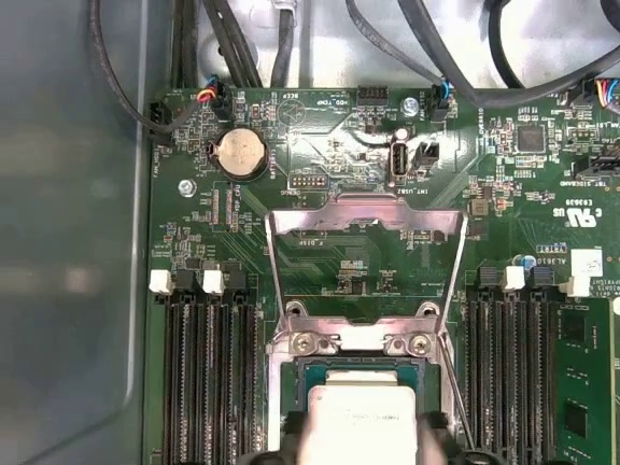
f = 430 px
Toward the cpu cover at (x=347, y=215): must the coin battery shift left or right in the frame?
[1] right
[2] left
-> [1]
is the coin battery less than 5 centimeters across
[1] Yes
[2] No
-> [1]
